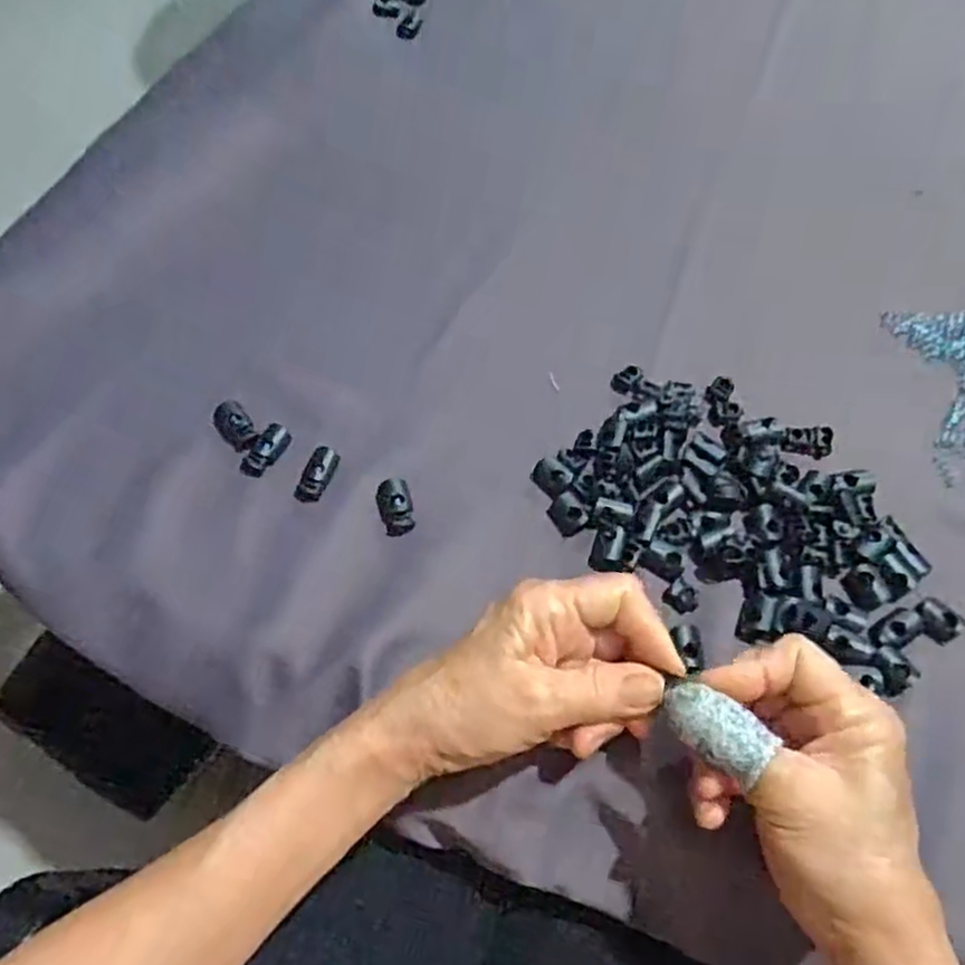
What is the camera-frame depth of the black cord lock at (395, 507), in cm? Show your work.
Opposite edges: (388, 479), (402, 535)
Actual size parallel to the image plane ≈ 3.0 cm
Apparent size = √((402 - 388)² + (535 - 479)²) = 58 px
Focal length ≈ 780 px
Depth = focal length × actual size / apparent size = 780 × 3.0 / 58 = 40.3 cm
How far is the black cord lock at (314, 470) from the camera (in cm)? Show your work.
Opposite edges: (330, 448), (303, 503)
Actual size parallel to the image plane ≈ 3.2 cm
Apparent size = √((330 - 303)² + (503 - 448)²) = 61 px
Depth = focal length × actual size / apparent size = 780 × 3.2 / 61 = 40.9 cm
